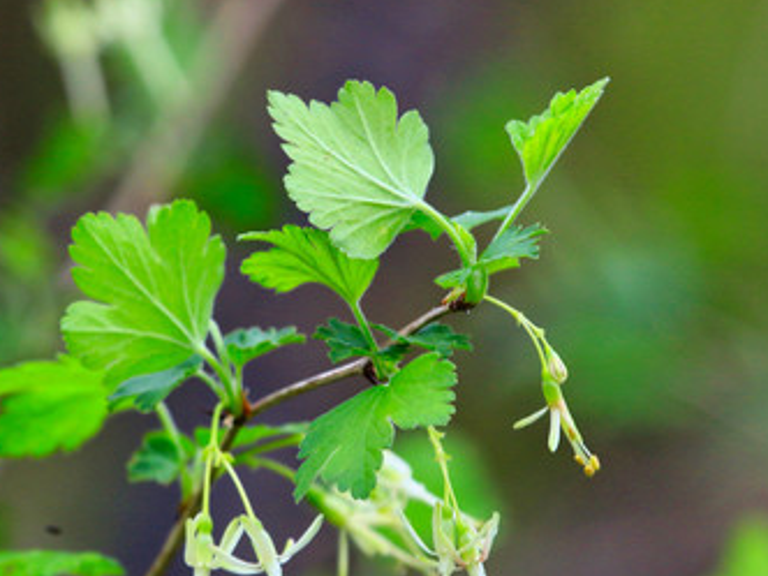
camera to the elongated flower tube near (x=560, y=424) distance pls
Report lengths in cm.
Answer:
As far as I can tell, the elongated flower tube near (x=560, y=424) is 20.2 centimetres from the camera.
